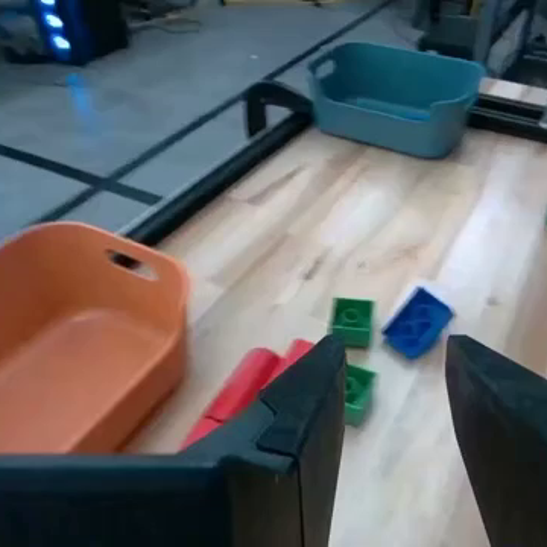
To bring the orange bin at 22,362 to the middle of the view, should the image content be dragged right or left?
right

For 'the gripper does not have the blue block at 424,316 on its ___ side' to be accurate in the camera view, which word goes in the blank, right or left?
left

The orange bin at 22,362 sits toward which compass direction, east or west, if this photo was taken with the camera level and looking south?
east

